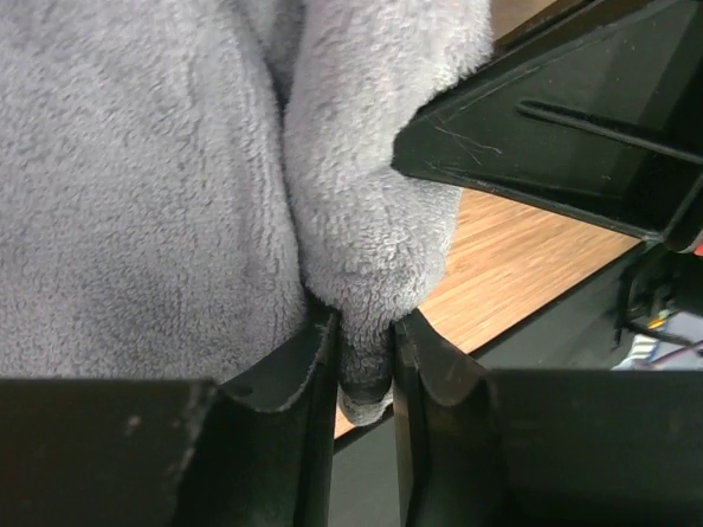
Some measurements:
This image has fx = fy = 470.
- How far ahead, along the approach direction, is the plain light grey terry towel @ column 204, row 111 from the gripper fingers?
A) 0.024 m
B) 0.014 m
- B) 0.014 m
- am i left of the plain light grey terry towel
A) No
B) Yes
- A) No
